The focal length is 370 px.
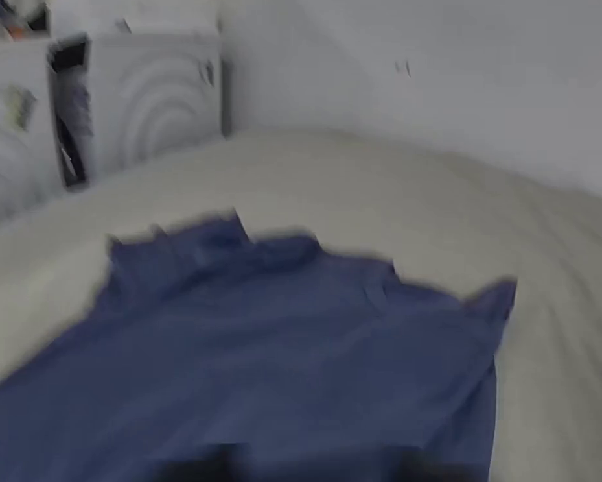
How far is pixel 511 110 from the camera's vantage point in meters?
0.975

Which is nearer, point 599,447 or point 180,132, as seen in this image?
point 599,447

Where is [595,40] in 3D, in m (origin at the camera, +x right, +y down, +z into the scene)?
(0.856, -0.649, 0.771)

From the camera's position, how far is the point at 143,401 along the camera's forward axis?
22.0cm

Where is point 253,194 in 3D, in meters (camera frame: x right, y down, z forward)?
(-0.075, -0.074, 0.580)

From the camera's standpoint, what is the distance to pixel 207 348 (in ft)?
0.885

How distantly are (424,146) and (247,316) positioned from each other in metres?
1.014

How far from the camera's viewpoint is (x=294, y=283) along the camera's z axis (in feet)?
1.162

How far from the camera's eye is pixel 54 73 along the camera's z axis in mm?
687

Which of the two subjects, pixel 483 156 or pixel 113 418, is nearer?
pixel 113 418

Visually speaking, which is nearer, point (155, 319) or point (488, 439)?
point (488, 439)

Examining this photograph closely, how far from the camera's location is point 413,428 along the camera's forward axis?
198mm

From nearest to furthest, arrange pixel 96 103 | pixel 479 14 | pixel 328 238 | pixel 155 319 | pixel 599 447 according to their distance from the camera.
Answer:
pixel 599 447 → pixel 155 319 → pixel 328 238 → pixel 96 103 → pixel 479 14

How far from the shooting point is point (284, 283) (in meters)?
0.354

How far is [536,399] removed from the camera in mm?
222

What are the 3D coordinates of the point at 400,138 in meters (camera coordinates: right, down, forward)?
(0.322, -0.344, 1.161)

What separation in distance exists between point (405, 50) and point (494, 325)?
3.408 feet

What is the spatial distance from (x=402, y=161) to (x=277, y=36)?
2.412 feet

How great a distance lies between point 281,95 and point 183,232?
99.0 centimetres

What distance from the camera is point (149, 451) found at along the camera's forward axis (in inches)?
7.30

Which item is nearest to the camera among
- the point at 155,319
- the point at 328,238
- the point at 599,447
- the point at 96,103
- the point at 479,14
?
the point at 599,447

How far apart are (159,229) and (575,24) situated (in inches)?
48.54

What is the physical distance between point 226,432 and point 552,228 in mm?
605
